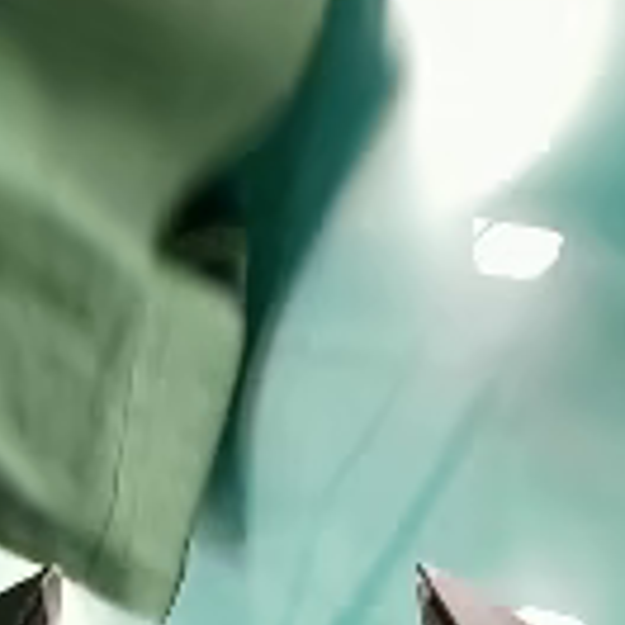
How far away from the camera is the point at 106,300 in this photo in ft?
0.765

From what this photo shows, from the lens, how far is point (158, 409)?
0.242m

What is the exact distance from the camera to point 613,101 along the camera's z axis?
18.7 cm

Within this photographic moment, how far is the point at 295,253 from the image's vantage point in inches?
8.83

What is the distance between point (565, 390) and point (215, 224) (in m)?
0.078

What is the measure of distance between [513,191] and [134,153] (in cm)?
7.0

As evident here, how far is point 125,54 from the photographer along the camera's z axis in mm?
201

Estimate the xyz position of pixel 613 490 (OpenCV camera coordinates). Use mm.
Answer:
(57, 34, 215)

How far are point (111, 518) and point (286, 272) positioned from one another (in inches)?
3.30

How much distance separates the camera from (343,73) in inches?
8.05

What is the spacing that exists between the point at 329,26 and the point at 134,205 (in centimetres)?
4.9

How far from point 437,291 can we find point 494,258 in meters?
0.013

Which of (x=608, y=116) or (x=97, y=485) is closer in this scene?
(x=608, y=116)

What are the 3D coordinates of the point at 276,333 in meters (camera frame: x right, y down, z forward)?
(-0.008, 0.005, 0.235)

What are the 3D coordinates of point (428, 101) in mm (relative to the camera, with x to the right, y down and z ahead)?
(20, -37, 200)

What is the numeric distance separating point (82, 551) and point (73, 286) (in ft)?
0.265

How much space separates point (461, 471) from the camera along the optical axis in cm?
22.8

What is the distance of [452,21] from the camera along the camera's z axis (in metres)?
0.193

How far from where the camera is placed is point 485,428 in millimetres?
221
